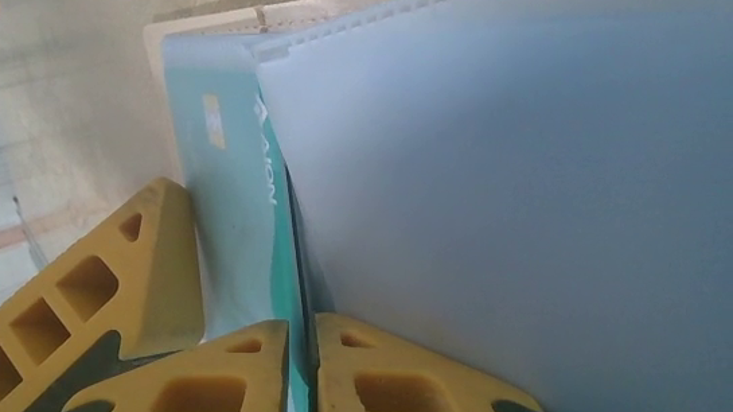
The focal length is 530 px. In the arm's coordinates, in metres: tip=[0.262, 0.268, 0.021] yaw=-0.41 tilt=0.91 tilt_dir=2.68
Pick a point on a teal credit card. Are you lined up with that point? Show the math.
Teal credit card: pixel (236, 175)
Spot straight below the gripper: (330, 324)
Error right in the image ≈ -0.030 m
Error up in the image ≈ 0.019 m
Image right, in the arm's axes = (cos(yaw), sin(yaw)) = (cos(-0.41), sin(-0.41)) = (0.917, -0.399)
Image up, in the arm's axes = (-sin(yaw), cos(yaw)) = (0.399, 0.917)
Move = error right · image right + error up · image up = -0.030 · (0.917, -0.399) + 0.019 · (0.399, 0.917) = (-0.020, 0.029) m
Goal = tip + move = (0.262, 0.268) + (-0.020, 0.029) = (0.242, 0.297) m
Length of the move = √((-0.020)² + 0.029²) = 0.035 m
Lined up (within 0.02 m)? 0.035 ≥ 0.02, so no
